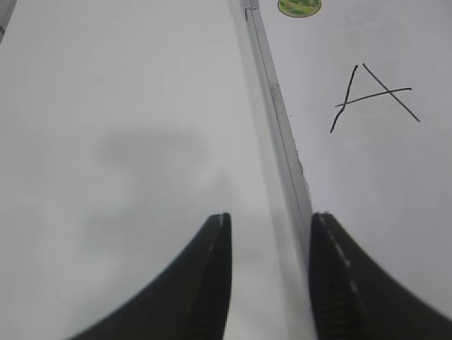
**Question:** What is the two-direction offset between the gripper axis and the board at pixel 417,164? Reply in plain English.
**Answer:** In gripper coordinates, pointing the fingers straight at the board at pixel 417,164 calls for a shift of 13.5 cm right and 7.9 cm down.

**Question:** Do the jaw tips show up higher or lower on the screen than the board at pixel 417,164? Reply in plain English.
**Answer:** The jaw tips are lower in the photo.

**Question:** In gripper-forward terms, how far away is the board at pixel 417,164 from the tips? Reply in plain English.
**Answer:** Only counting the approach direction, the board at pixel 417,164 is forward of the fingertip plane by 23.5 cm.

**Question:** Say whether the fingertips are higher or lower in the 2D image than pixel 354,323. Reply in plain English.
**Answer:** The fingertips are higher in the 2D image.

